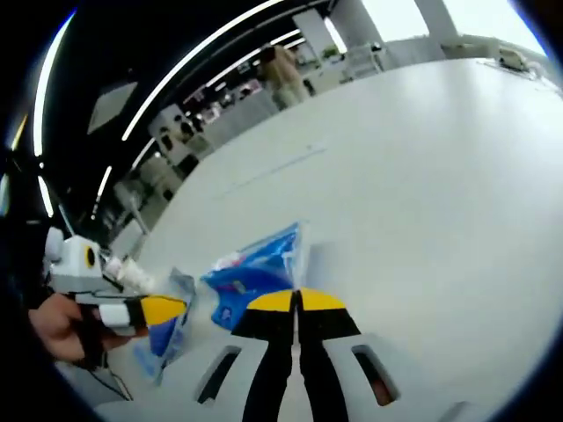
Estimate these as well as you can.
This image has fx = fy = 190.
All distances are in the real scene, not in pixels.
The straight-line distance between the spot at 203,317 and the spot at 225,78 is 3.5 m.
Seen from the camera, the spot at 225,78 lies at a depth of 2.6 m.
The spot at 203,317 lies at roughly 0.2 m from the camera.
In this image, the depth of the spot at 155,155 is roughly 3.4 m.
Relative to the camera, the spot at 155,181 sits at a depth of 3.5 m.
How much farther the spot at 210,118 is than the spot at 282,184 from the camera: 2.7 m.
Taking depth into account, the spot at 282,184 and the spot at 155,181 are 4.5 m apart.
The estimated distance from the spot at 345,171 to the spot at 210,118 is 3.6 m.
